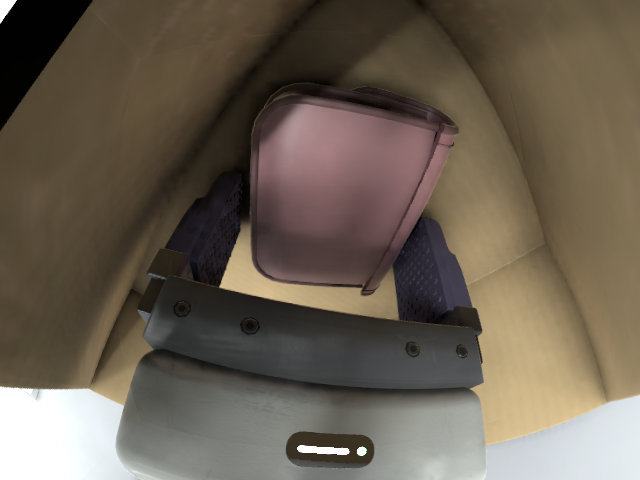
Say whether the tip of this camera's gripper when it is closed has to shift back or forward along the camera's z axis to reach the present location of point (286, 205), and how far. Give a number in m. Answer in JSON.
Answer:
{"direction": "back", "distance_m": 0.037}

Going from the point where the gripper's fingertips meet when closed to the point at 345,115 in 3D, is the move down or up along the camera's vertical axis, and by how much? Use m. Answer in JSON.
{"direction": "up", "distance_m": 0.029}

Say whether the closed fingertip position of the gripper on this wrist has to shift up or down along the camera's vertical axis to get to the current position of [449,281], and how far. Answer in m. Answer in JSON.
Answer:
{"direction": "down", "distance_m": 0.024}

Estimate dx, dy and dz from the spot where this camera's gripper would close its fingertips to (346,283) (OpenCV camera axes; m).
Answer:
(0.010, 0.031, 0.007)

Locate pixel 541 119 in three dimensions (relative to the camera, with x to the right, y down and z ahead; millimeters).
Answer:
(59, -32, 48)

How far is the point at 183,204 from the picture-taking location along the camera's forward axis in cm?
13.6

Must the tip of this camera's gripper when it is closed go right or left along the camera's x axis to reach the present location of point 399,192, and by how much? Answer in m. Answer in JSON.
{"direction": "right", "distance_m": 0.025}

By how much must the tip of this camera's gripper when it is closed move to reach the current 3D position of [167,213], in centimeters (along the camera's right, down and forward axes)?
(-9.5, -0.8, 1.1)

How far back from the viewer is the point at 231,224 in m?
0.115

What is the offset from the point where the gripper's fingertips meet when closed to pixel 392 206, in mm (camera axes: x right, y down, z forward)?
(24, -4, -35)

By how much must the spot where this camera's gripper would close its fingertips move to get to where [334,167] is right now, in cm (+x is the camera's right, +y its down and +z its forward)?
(0.1, -1.5, -4.8)

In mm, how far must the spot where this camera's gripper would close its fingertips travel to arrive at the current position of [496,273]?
125

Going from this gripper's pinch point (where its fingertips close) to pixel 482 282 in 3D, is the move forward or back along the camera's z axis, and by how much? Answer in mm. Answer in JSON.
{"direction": "forward", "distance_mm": 30}

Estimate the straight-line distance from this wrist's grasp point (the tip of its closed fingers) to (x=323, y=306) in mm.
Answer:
92

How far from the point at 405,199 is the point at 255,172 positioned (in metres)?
0.055

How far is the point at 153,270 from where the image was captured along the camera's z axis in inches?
2.69

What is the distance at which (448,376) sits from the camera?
0.199 feet

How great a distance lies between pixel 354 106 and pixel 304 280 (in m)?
0.088

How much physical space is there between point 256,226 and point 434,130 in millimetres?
77

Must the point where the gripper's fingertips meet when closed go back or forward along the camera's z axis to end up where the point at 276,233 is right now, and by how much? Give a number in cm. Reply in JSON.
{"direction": "back", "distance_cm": 2.6}
